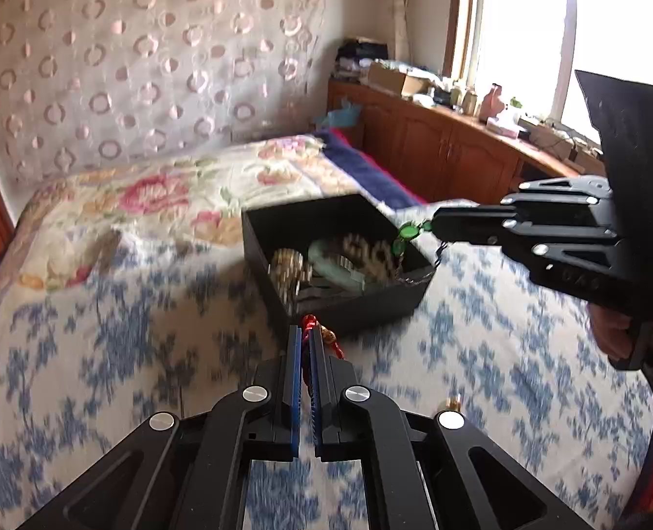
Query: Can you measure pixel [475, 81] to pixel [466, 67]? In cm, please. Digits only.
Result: 11.0
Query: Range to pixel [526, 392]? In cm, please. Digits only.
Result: 20.7
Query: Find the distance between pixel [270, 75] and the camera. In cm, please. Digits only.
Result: 169.4
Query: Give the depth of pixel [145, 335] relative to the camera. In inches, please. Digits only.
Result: 8.4
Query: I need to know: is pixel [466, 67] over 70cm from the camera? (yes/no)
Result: yes
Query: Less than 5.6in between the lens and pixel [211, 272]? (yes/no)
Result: no
